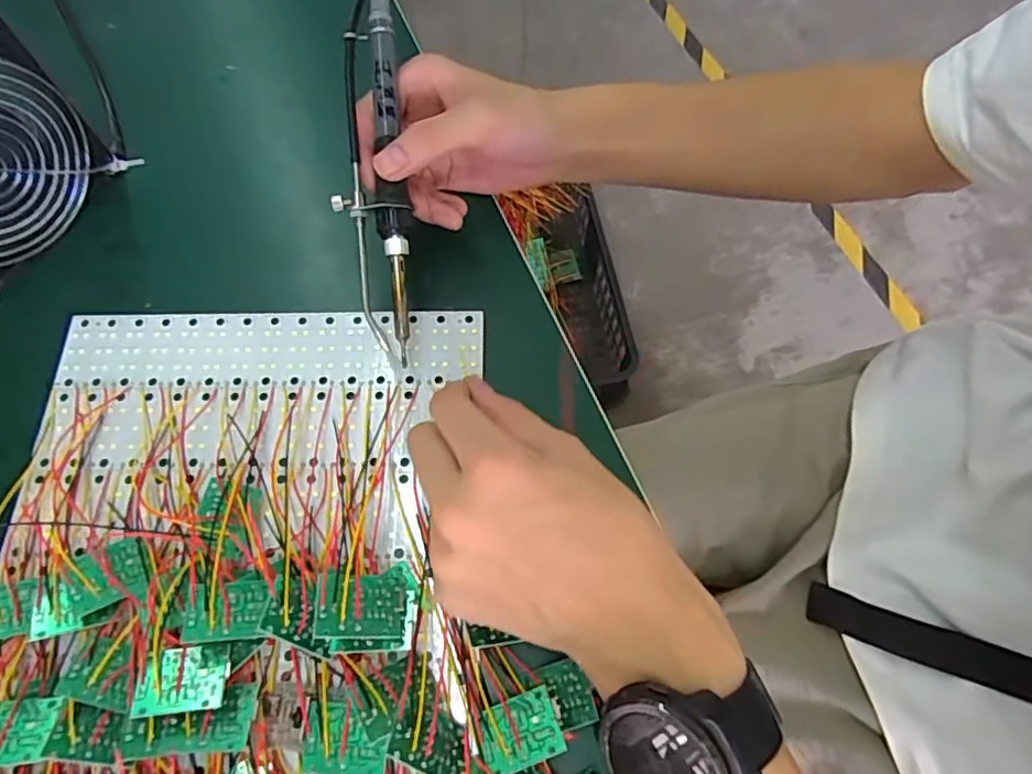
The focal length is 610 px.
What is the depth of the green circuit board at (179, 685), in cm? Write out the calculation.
Edge pixels: (136, 685), (229, 677)
True span ≈ 3.9 cm
Span in pixels = √((229 - 136)² + (685 - 677)²) = 93 px
Distance = focal length × true span / span in pixels = 610 × 3.9 / 93 = 25.6 cm
